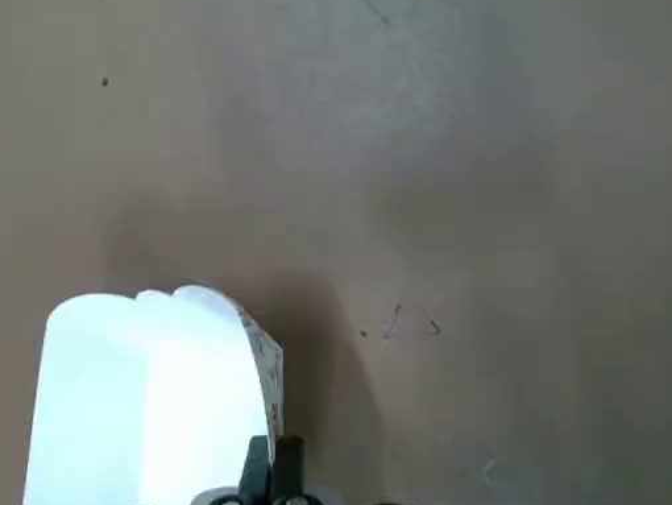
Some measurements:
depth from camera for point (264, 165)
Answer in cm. 20.6 cm
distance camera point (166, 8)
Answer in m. 0.207 m
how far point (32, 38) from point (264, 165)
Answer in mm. 125 mm
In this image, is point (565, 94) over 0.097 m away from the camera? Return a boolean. true
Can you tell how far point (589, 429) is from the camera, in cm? 19.0 cm
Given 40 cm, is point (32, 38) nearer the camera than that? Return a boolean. true
